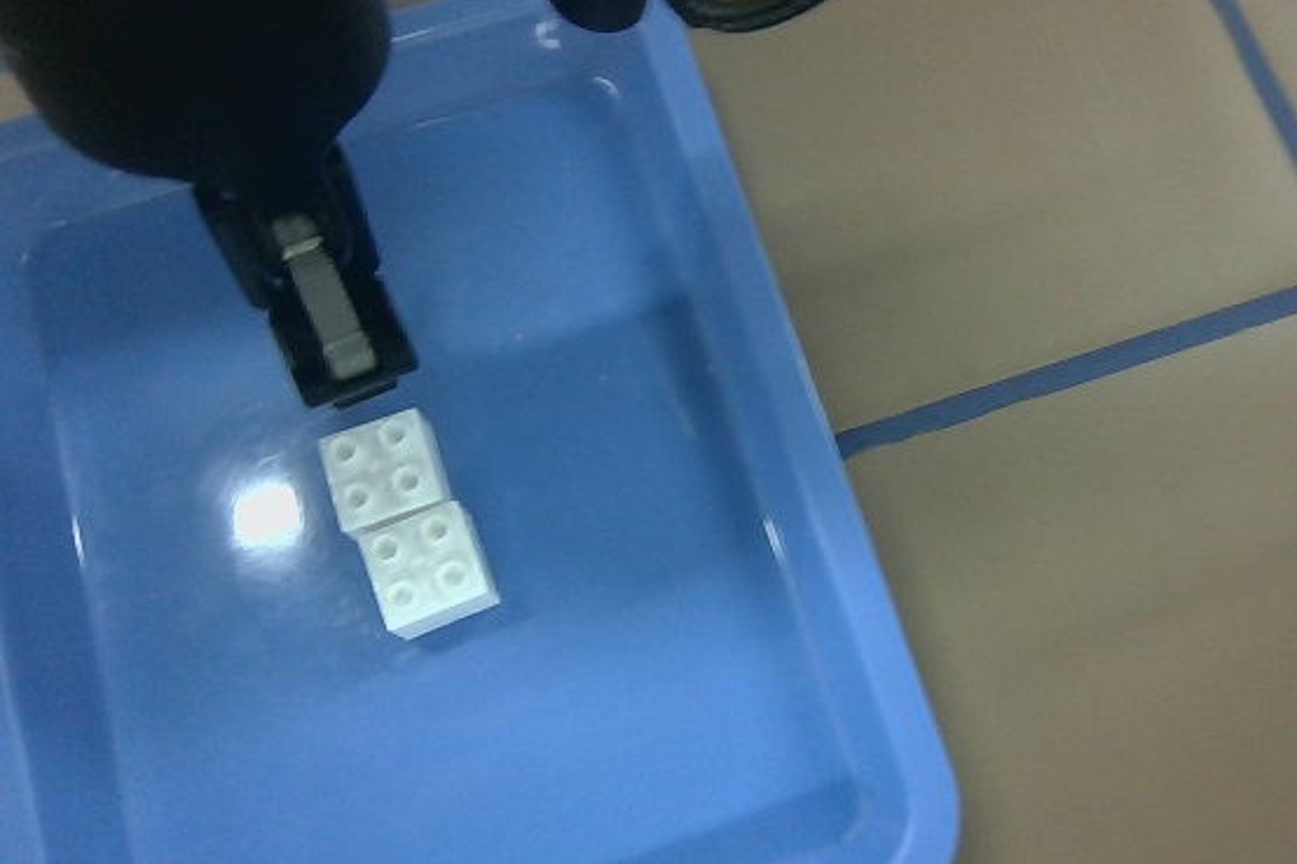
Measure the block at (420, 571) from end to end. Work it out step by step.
True span: about 3.3 cm
Edges: (374, 589), (480, 550)
Span in pixels = sqrt((480 - 374)^2 + (589 - 550)^2) = 113 px
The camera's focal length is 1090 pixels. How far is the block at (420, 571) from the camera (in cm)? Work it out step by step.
Distance from the camera = focal length * true span / span in pixels = 1090 * 3.3 / 113 = 31.8 cm
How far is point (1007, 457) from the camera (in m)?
0.366
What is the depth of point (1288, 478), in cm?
36.6
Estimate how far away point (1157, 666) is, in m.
0.350
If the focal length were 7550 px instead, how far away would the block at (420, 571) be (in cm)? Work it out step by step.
Distance from the camera = focal length * true span / span in pixels = 7550 * 3.3 / 113 = 220.5 cm
